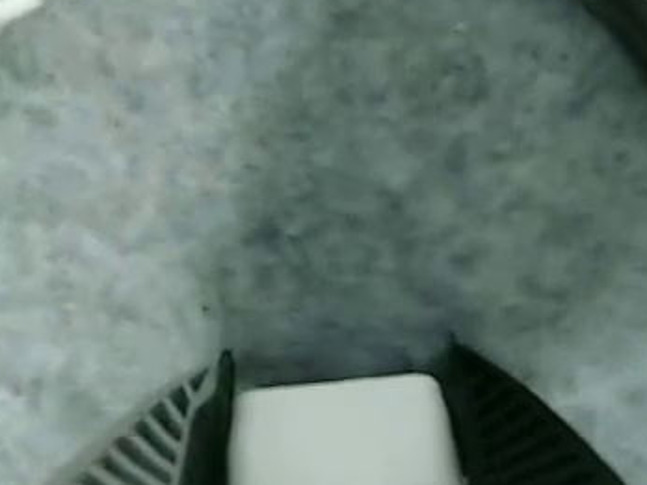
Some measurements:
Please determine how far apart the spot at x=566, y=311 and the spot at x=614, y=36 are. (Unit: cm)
3.7cm.

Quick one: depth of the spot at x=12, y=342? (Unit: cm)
12.6cm.

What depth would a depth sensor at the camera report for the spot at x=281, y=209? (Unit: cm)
10.4cm.

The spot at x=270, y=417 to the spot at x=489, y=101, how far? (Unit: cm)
4.7cm.

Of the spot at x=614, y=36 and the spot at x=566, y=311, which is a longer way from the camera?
The spot at x=566, y=311.

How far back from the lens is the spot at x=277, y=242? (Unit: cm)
10.7cm.

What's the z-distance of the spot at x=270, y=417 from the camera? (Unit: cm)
10.6cm.

